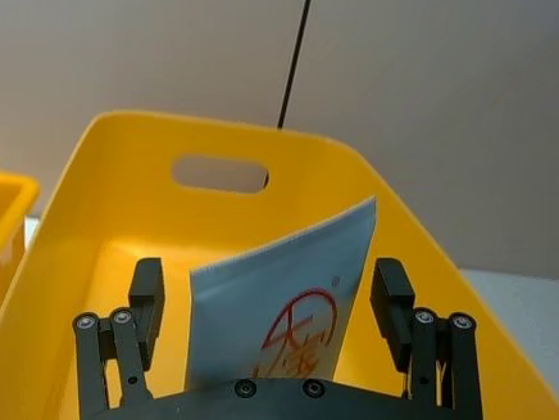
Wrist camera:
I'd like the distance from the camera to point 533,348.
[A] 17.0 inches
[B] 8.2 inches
[A]
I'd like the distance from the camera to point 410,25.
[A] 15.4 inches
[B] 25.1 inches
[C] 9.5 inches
[A]
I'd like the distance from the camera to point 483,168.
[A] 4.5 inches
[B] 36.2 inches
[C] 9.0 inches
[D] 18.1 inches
[D]
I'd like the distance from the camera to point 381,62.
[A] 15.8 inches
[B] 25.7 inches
[A]
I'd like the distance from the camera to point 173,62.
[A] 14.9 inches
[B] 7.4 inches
[A]
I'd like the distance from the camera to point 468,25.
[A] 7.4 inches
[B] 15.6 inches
[B]
